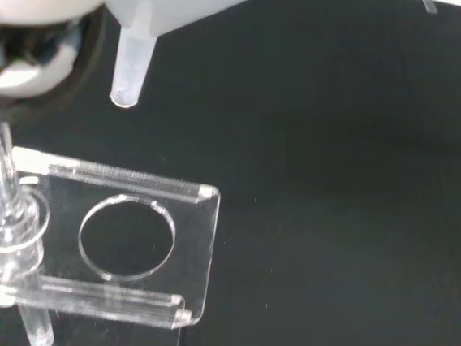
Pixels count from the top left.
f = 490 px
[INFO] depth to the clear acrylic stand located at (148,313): 235 millimeters
